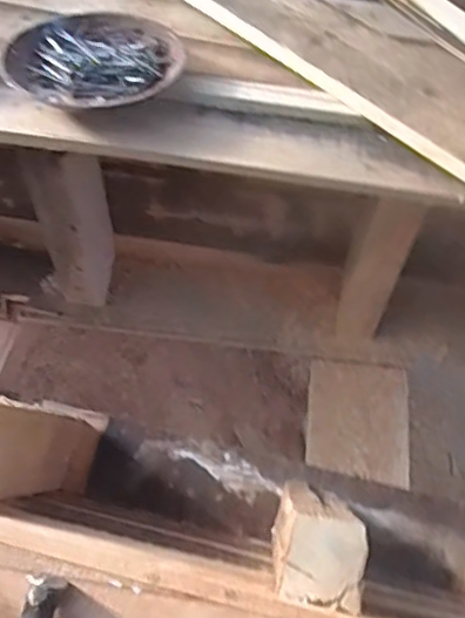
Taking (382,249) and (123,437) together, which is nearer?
(382,249)

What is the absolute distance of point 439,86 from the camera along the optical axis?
68.8 cm

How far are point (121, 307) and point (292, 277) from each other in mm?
239

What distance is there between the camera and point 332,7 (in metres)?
0.786

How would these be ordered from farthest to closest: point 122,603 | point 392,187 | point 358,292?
1. point 358,292
2. point 392,187
3. point 122,603

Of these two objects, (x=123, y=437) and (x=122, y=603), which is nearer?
(x=122, y=603)

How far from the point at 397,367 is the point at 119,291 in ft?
1.268

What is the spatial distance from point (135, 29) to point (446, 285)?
47.5 centimetres

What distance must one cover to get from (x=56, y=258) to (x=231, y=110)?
12.44 inches

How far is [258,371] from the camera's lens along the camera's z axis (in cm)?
142.5

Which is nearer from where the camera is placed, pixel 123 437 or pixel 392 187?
pixel 392 187

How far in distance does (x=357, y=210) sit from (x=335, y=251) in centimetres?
10.0

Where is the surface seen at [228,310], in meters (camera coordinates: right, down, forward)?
(-0.006, 0.001, 0.934)

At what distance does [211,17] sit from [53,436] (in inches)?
20.24

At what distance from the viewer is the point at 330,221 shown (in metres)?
0.822

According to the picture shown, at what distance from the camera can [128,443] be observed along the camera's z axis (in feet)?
2.879

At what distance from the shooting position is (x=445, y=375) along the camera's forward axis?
1451 mm

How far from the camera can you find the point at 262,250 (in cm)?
90.7

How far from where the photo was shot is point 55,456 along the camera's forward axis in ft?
2.683

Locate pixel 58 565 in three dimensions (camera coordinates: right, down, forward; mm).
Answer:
(-139, 204, 548)

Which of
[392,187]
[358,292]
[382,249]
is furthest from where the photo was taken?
[358,292]

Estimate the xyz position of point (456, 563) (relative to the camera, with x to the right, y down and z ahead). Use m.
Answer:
(0.254, 0.290, 0.804)

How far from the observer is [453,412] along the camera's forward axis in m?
1.429
